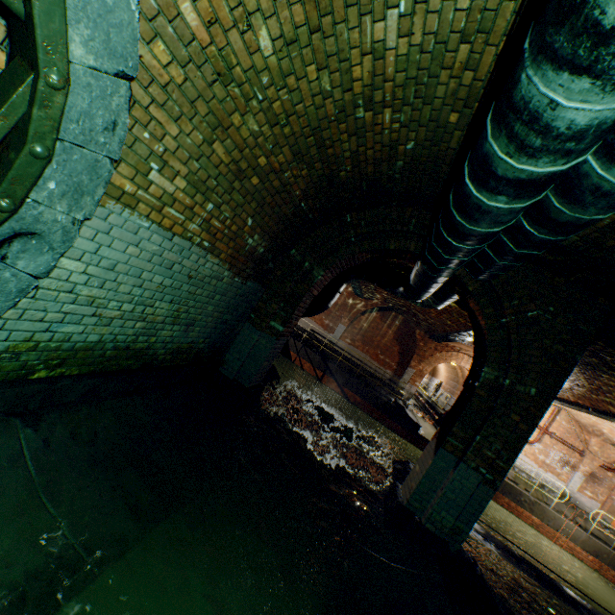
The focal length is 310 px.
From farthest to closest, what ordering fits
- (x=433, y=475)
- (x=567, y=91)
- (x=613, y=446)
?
(x=613, y=446), (x=433, y=475), (x=567, y=91)

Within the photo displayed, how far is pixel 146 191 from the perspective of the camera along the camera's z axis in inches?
99.1

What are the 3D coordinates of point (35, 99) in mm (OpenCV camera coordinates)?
(-1109, -847, 1252)

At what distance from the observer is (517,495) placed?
15.2 m

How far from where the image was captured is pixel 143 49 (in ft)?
6.15

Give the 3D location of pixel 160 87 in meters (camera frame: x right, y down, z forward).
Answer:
(-1.00, -1.50, 2.10)

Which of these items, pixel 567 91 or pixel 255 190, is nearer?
pixel 567 91

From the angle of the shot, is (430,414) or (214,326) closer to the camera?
(214,326)

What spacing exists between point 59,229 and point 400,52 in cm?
282

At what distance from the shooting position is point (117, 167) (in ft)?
7.27

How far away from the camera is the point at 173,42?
1.95 m

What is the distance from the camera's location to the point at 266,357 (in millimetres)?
5672

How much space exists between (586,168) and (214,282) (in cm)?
382

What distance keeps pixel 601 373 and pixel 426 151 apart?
8414mm

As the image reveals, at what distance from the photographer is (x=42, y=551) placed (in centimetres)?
205

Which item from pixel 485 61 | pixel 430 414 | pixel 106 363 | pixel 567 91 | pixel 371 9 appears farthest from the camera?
pixel 430 414

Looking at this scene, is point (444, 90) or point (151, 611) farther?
point (444, 90)

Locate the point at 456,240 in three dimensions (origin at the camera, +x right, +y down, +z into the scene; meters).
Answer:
(1.58, -0.70, 3.24)

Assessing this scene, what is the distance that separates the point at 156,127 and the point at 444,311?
428 inches

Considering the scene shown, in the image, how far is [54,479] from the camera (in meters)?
2.43

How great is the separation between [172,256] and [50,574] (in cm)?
256

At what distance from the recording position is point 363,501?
5195mm

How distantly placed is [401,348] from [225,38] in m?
19.0
